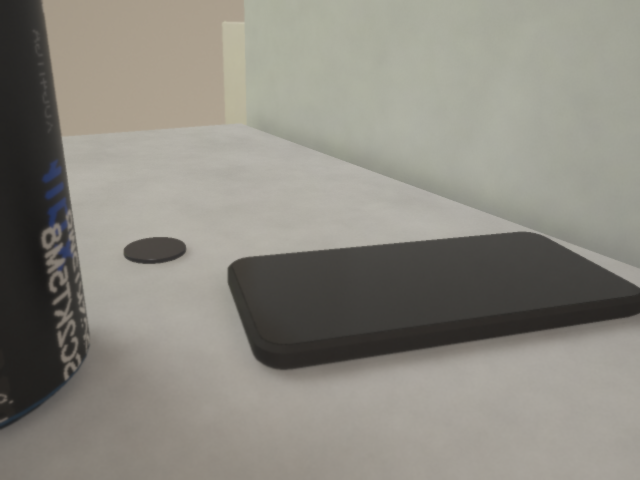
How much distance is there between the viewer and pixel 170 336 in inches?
6.84

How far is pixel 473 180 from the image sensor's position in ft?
1.042

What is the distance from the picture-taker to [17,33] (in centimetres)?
11.5

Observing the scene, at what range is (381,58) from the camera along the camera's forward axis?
0.365 m

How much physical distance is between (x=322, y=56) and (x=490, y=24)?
16.0cm

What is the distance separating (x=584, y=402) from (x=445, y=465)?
0.160ft

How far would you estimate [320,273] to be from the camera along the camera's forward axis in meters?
0.201

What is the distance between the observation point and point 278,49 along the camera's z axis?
47.4cm

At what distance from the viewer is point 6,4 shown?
0.111m

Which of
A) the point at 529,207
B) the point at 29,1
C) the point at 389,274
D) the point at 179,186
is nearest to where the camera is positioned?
the point at 29,1

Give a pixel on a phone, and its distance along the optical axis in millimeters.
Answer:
[417,296], 186 millimeters

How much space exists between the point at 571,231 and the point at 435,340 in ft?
0.456

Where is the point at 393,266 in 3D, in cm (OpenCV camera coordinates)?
(2.8, 1.0, 20.9)

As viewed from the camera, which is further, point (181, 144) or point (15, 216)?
point (181, 144)

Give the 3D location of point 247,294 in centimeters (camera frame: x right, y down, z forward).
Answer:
(-2.4, 1.8, 18.4)

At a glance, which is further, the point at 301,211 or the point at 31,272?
the point at 301,211

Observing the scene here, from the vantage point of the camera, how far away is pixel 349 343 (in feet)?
0.526
